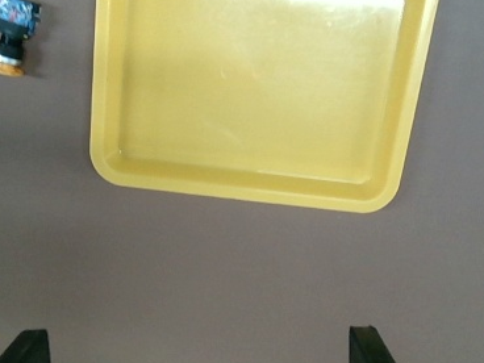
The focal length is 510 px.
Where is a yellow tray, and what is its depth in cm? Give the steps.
Pixel: (258, 63)
Edges: (95, 50), (419, 88)
Size in pixels = sqrt((419 - 95)**2 + (88 - 50)**2) = 326 px
Actual size ~ 33.1 cm
Depth = focal length * actual size / size in pixels = 510 * 33.1 / 326 = 51.8 cm
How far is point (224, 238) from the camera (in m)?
0.592
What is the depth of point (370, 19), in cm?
52.5
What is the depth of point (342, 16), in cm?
52.5
